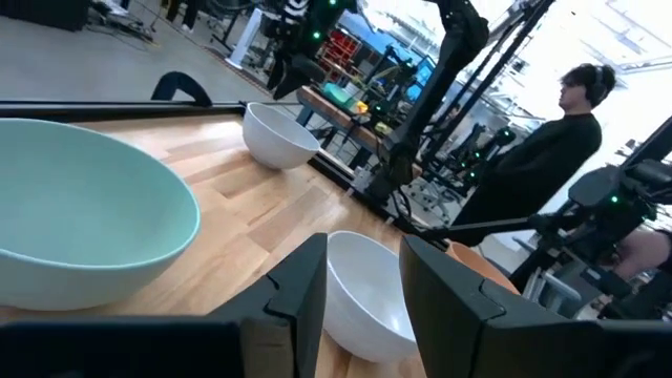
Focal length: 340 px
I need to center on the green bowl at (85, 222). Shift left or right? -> Left.
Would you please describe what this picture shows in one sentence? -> A black gripper is positioned around a white bowl on a wooden table with other bowls, while robot arms and a person wearing headphones can be seen in the workshop behind.
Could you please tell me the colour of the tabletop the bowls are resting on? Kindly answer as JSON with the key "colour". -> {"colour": "light brown"}
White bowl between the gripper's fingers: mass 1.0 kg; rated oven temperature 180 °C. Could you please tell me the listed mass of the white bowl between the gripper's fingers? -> The listed mass of the white bowl is 1.0 kg.
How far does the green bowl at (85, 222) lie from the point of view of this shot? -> 28.0 centimetres.
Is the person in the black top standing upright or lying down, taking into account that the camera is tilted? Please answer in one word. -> Upright
